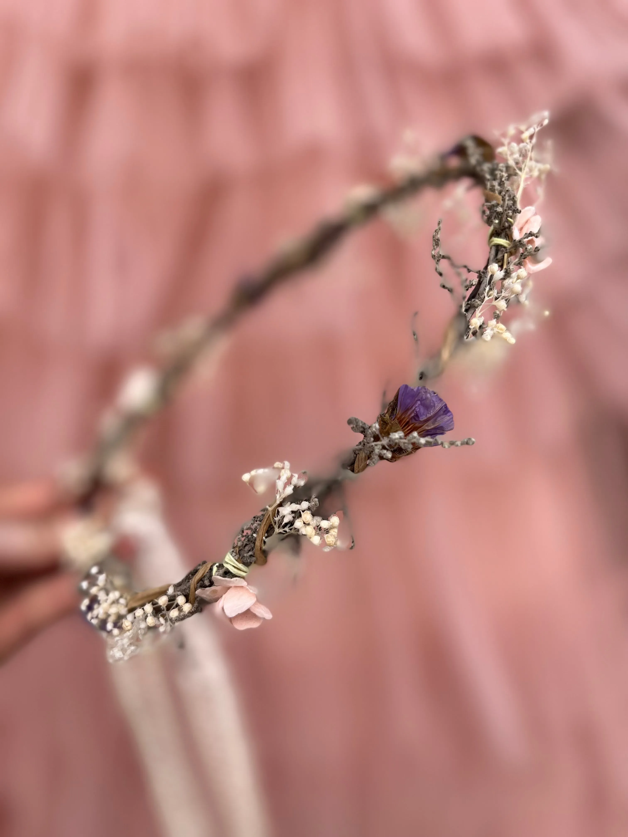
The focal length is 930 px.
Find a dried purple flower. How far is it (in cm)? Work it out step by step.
Location: (416, 413)
Opposite edges: (379, 416), (451, 412)
Apparent span = sqrt((451 - 379)^2 + (416 - 412)^2) = 72 px
True span: about 1.7 cm
Distance = focal length * true span / apparent span = 930 * 1.7 / 72 = 22.0 cm
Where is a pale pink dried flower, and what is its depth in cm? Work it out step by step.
Location: (236, 602)
Opposite edges: (201, 587), (270, 618)
Apparent span = sqrt((270 - 201)^2 + (618 - 587)^2) = 76 px
True span: about 1.9 cm
Distance = focal length * true span / apparent span = 930 * 1.9 / 76 = 23.2 cm
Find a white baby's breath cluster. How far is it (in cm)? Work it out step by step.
Location: (522, 233)
Opposite edges: (497, 335), (537, 115)
Apparent span = sqrt((537 - 497)^2 + (335 - 115)^2) = 224 px
True span: about 5.9 cm
Distance = focal length * true span / apparent span = 930 * 5.9 / 224 = 24.5 cm
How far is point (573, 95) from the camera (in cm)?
33.8
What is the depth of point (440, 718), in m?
0.327
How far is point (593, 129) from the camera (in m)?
0.337
